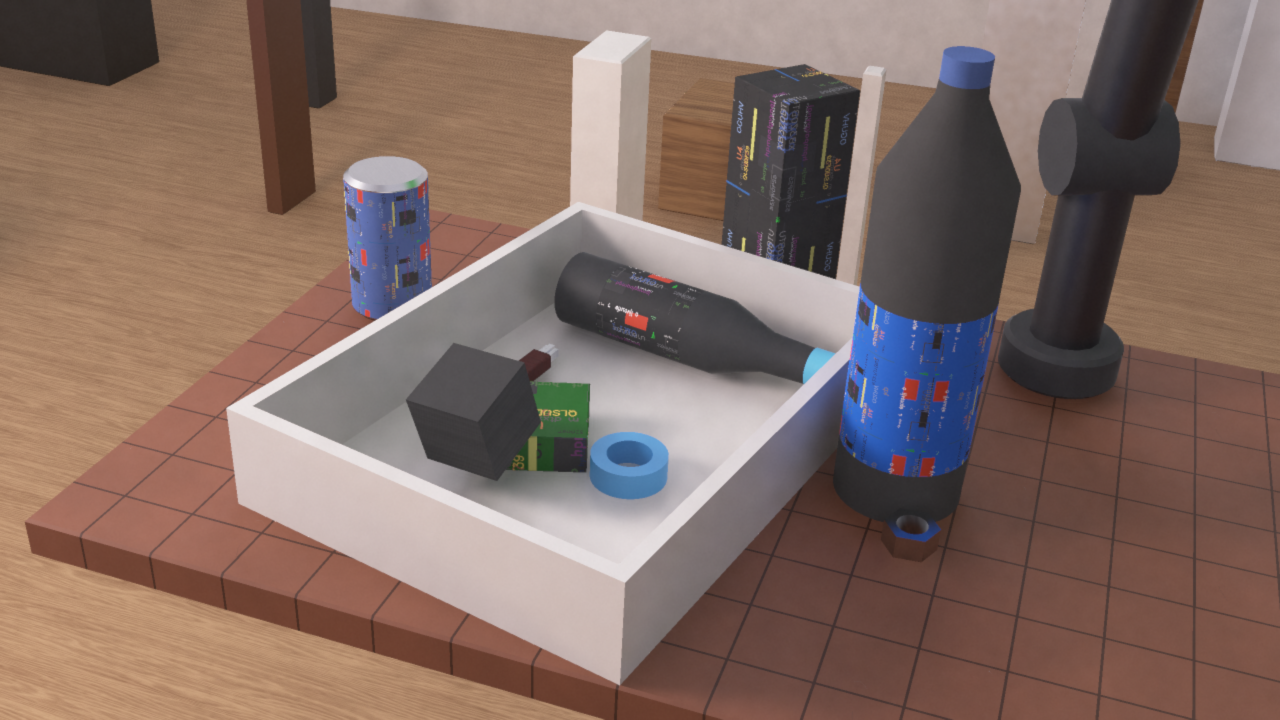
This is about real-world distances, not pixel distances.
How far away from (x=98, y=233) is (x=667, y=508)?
2.386 metres

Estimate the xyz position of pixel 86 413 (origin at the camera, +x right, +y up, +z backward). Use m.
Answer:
(-0.947, -0.092, -2.381)

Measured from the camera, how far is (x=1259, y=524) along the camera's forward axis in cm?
95.2

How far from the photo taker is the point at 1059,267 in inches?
41.50

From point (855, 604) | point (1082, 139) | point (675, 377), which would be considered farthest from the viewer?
point (675, 377)

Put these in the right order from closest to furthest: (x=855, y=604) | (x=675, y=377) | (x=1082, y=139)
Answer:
(x=855, y=604) → (x=1082, y=139) → (x=675, y=377)

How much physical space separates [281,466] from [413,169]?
32.0 cm

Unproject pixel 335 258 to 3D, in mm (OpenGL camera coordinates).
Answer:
(-640, 213, -2923)

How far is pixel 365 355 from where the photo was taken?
97.3 cm

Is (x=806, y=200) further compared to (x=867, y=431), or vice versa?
(x=806, y=200)

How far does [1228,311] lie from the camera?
2.894 metres

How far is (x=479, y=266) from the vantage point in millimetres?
1069

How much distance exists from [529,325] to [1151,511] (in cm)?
49.7

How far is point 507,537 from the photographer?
79.0 centimetres

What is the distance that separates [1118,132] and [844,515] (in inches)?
13.22

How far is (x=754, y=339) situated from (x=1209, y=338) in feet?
6.687

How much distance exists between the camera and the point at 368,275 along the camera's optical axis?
1116 mm

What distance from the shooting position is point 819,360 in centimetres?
102.7

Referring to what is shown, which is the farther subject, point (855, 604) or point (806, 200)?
point (806, 200)

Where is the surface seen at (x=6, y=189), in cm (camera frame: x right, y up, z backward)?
(-143.3, 38.6, -314.6)

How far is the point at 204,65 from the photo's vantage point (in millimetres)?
3914

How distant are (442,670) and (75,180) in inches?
107.00

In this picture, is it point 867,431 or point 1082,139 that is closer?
point 867,431
